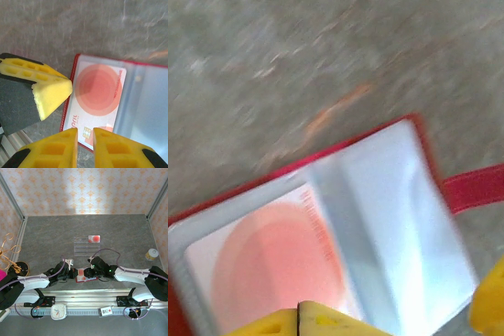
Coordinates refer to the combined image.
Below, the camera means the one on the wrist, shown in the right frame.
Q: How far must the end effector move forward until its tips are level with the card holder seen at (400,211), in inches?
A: 3 inches ahead.
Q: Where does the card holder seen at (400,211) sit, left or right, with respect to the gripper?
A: Right!
